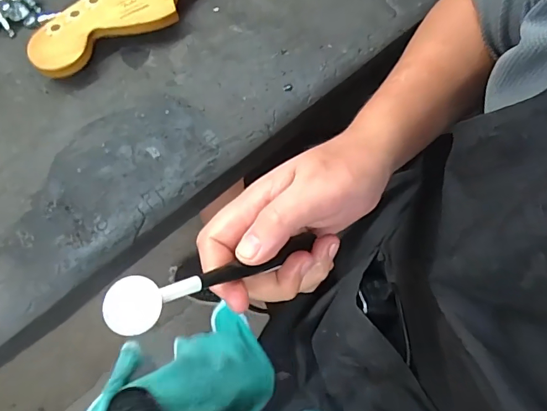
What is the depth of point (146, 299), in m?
0.24
